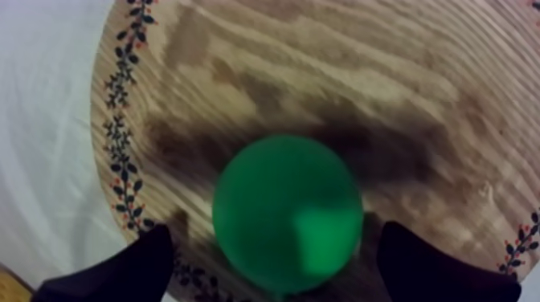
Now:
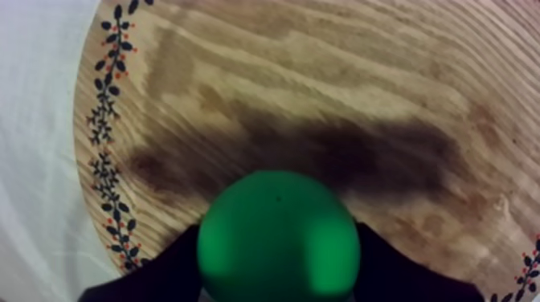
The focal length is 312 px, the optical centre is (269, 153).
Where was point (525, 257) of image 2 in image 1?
[507, 245]
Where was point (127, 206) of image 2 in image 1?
[135, 167]
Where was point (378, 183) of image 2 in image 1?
[370, 158]
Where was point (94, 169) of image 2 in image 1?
[107, 131]
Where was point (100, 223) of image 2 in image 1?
[108, 183]
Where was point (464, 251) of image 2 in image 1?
[449, 233]
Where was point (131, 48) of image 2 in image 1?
[152, 21]
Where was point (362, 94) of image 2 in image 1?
[360, 76]
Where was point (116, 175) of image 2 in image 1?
[128, 137]
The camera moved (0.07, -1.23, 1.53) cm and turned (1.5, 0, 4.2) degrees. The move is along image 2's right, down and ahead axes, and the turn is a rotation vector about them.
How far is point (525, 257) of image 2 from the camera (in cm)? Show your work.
Same point in image 1: (507, 245)
Lens distortion: too large to triangulate
Estimated depth: about 14.3 cm
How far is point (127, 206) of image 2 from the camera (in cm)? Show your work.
Same point in image 1: (135, 167)
Lens distortion: too large to triangulate
Estimated depth: about 18.5 cm
